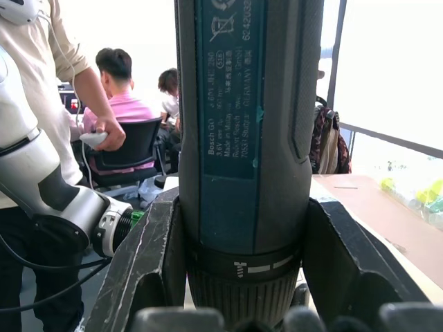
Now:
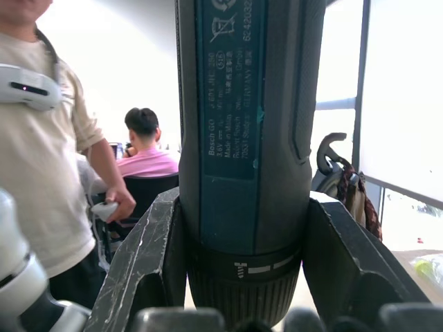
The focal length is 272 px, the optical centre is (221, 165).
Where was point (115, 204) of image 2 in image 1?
[105, 133]
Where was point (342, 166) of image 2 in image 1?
[319, 104]
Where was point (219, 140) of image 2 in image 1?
moved
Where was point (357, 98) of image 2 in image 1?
[335, 47]
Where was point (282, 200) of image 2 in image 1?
on the gripper
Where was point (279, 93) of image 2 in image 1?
on the gripper
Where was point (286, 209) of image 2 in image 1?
on the gripper
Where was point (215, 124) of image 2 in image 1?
moved
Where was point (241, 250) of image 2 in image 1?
on the gripper
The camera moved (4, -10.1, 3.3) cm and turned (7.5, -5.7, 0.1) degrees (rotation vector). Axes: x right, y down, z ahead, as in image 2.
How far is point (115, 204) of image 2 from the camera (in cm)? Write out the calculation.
Match in image 1: (105, 133)
Lens distortion: small
Without the rotation = (105, 133) rotated by (-7.5, 5.7, -0.1) degrees = (136, 169)
Disparity in y = 169 - 204 = -35 px
Pixels from centre = 169 - 165 = 4 px
Depth = (focal length * move down - pixels from centre * move ahead) / disparity = (272 * (-10.1) - 4 * 3.3) / (-35) = (-2747.2 - 13.2) / (-35) = -2760.4 / (-35) = 78.9 cm
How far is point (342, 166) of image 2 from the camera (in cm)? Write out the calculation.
Match in image 1: (319, 104)
Lens distortion: small
Without the rotation = (319, 104) rotated by (-7.5, 5.7, -0.1) degrees = (348, 139)
Disparity in y = 139 - 166 = -27 px
Pixels from centre = 139 - 165 = -26 px
Depth = (focal length * move down - pixels from centre * move ahead) / disparity = (272 * (-10.1) - (-26) * 3.3) / (-27) = (-2747.2 - (-85.8)) / (-27) = -2661.4 / (-27) = 98.6 cm
